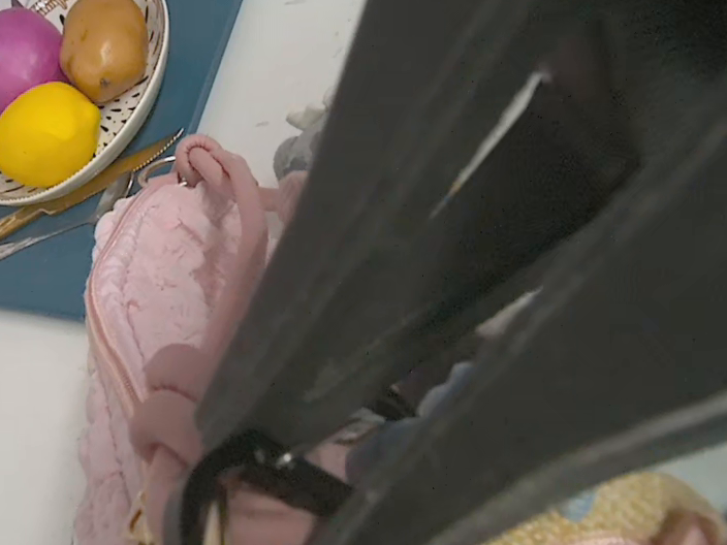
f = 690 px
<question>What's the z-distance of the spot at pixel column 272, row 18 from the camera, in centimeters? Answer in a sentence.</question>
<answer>Relative to the camera, the spot at pixel column 272, row 18 sits at a depth of 48 cm.</answer>
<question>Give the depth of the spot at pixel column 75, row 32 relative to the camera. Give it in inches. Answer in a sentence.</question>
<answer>From the lens, the spot at pixel column 75, row 32 is about 18 in away.</answer>
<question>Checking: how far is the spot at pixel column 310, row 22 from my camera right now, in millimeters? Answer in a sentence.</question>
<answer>Looking through the camera, the spot at pixel column 310, row 22 is about 469 mm away.</answer>
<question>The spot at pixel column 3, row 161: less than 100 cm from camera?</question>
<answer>Yes</answer>
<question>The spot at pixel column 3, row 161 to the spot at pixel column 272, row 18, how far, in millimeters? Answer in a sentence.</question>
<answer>The straight-line distance between the spot at pixel column 3, row 161 and the spot at pixel column 272, row 18 is 210 mm.</answer>
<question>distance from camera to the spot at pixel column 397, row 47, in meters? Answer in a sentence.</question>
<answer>The distance from the camera to the spot at pixel column 397, row 47 is 0.07 m.</answer>
